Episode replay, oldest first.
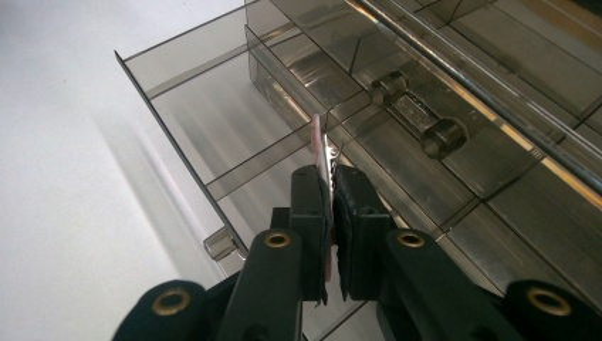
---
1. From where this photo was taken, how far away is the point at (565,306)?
roughly 2.1in
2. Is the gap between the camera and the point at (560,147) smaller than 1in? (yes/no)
no
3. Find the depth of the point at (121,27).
roughly 9.4in
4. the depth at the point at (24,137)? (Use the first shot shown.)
roughly 7.3in
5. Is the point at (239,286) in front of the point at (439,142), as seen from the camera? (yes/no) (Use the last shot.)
yes
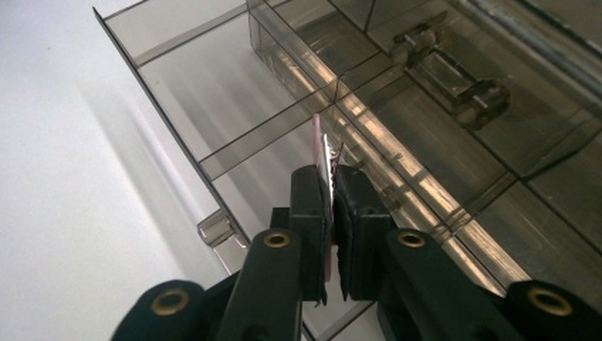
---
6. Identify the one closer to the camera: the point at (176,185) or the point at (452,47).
the point at (452,47)
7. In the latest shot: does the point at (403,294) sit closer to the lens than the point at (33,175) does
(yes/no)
yes
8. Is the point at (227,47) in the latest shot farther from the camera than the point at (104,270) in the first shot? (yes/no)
yes
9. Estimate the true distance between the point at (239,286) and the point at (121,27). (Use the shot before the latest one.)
roughly 10.3in
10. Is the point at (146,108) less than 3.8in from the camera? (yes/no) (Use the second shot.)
no
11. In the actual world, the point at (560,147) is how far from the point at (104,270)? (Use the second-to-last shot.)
roughly 7.4in
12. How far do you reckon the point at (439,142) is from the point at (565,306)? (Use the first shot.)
roughly 2.1in
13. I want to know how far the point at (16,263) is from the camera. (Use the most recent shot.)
roughly 5.4in
